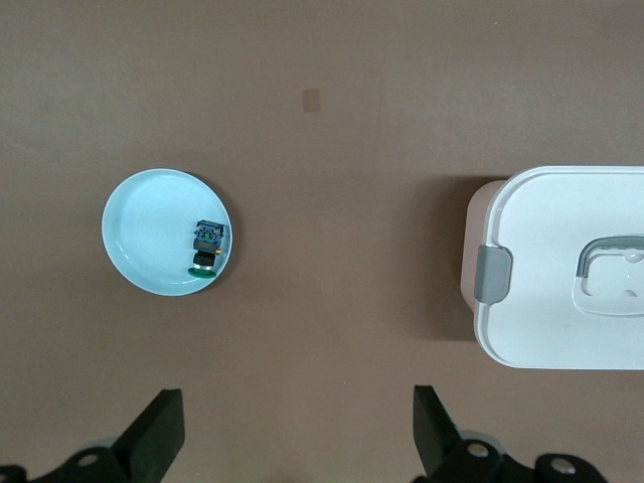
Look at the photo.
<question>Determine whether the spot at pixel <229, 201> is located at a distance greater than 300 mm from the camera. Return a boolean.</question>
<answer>true</answer>
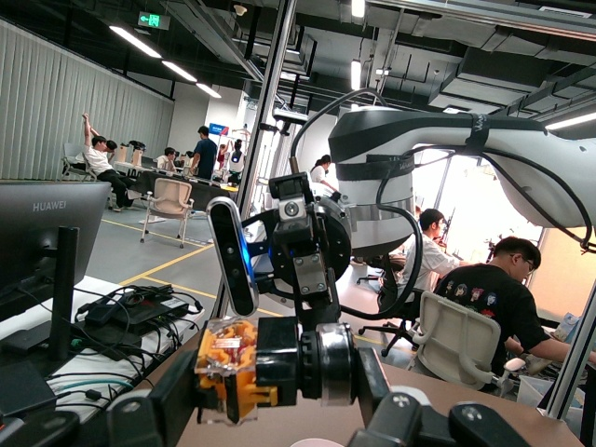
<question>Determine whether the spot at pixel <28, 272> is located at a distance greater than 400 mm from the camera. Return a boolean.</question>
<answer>true</answer>
